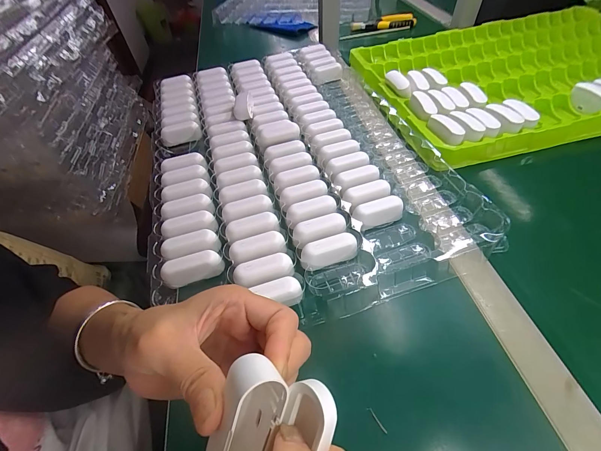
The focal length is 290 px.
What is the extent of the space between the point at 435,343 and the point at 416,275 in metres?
0.507

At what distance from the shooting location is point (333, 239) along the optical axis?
0.311 m

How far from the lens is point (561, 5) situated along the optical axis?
68.3 centimetres

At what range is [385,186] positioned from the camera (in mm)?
358

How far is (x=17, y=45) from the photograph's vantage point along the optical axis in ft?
1.906

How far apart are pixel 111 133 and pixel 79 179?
0.193 m

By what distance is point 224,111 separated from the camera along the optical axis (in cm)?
49.2

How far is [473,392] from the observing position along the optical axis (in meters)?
0.649

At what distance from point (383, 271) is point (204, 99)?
44.3cm

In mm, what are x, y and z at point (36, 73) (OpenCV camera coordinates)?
(-588, -338, 635)

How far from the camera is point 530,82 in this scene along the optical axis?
19.74 inches

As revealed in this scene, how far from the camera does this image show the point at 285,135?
41.9 centimetres

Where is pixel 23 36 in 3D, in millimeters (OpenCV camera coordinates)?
(-575, -393, 592)

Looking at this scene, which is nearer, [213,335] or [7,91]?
[213,335]

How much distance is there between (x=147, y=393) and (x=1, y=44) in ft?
2.446

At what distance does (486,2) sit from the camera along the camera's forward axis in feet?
2.056

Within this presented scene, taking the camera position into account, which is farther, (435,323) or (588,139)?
(435,323)

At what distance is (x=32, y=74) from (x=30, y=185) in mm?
293

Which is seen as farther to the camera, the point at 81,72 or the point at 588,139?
the point at 81,72

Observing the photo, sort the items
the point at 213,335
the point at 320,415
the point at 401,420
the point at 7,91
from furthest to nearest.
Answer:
the point at 401,420
the point at 7,91
the point at 213,335
the point at 320,415

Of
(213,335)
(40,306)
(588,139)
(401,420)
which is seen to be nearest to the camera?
(213,335)

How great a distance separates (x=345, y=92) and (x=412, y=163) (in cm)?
23.0

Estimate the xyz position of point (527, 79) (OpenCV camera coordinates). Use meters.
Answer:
(0.399, -0.255, 0.500)
